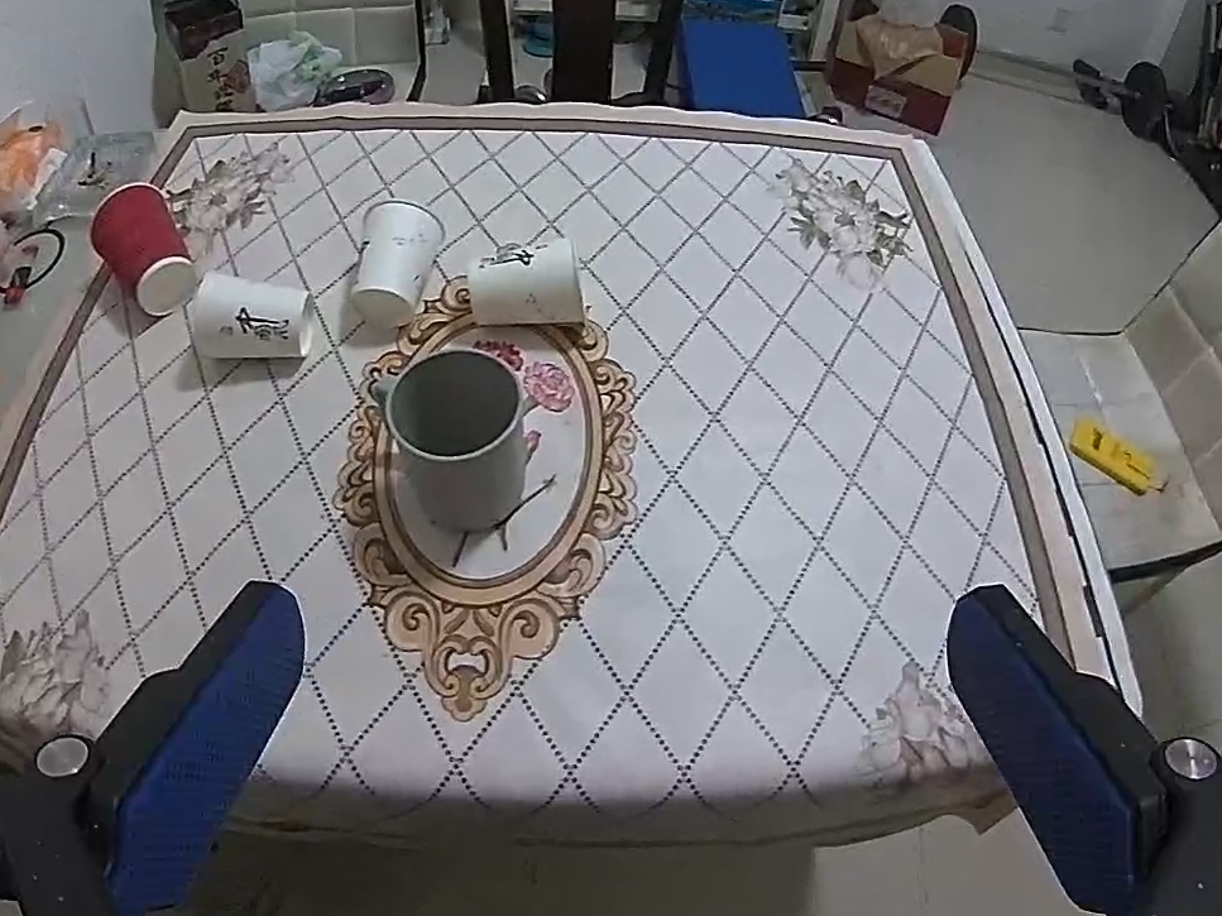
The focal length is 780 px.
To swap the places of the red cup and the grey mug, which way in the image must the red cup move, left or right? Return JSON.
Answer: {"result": "right"}
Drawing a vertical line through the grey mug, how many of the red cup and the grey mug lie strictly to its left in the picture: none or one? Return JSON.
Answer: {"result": "one"}
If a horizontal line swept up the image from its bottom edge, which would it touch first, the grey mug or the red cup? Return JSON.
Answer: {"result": "the grey mug"}
